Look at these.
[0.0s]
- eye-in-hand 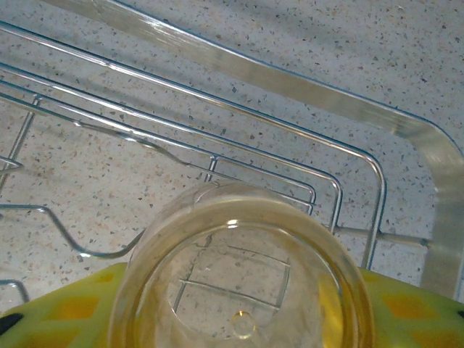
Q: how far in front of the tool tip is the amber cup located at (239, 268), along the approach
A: ~70 millimeters
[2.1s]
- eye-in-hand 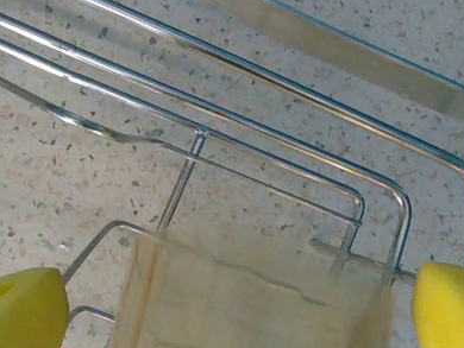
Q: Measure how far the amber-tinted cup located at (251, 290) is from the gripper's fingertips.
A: ~96 millimeters
